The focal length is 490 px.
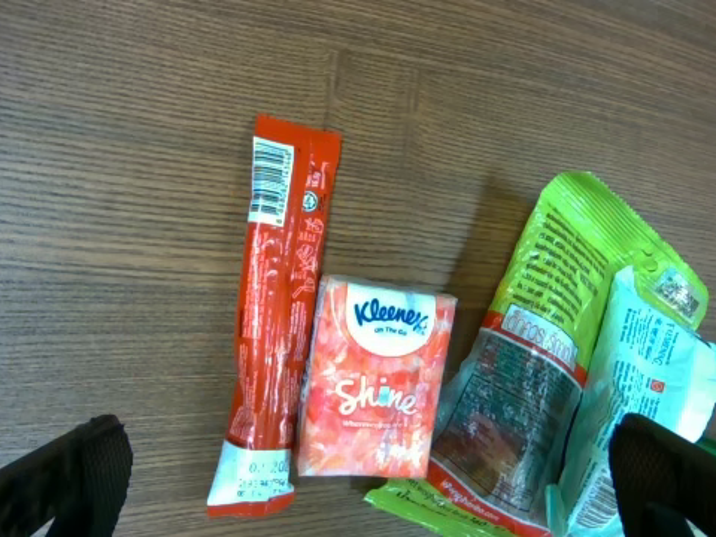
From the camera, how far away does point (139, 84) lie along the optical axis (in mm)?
175

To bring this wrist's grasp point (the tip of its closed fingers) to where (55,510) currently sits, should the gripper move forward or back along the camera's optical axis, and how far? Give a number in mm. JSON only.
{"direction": "back", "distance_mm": 19}

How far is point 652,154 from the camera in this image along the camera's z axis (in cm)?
25.5

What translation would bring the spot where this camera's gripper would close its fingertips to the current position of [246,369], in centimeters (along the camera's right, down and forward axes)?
(-4.3, 0.3, 8.6)

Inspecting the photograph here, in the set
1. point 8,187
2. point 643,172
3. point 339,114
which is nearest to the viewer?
point 8,187

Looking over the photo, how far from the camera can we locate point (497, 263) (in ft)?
0.747

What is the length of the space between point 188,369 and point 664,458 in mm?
159

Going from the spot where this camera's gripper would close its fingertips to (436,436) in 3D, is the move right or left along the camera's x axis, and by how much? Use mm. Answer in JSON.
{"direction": "right", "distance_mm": 32}

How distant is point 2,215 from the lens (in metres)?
0.164

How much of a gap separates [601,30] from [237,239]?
0.682ft

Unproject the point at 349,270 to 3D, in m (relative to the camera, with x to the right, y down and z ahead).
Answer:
(-0.003, 0.001, 0.205)

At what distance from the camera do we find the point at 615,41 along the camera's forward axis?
243mm

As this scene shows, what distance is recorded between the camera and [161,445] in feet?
0.606

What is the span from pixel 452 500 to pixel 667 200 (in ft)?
0.647

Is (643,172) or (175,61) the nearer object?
(175,61)

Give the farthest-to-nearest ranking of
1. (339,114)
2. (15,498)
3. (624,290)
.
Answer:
(624,290), (339,114), (15,498)

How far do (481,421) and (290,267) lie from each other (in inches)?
4.12

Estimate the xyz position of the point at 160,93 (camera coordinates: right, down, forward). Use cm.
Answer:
(-7.2, -6.4, 17.8)

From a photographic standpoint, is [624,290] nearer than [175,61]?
No

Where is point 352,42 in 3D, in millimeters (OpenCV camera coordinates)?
(-2, -93, 199)

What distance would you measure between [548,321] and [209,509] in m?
0.156

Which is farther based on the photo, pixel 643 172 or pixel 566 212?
pixel 643 172

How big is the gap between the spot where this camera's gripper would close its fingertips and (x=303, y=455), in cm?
9.2

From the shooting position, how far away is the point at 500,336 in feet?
0.668

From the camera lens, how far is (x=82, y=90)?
0.557ft

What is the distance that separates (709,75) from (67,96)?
12.51 inches

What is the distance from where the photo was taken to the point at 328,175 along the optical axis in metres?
0.196
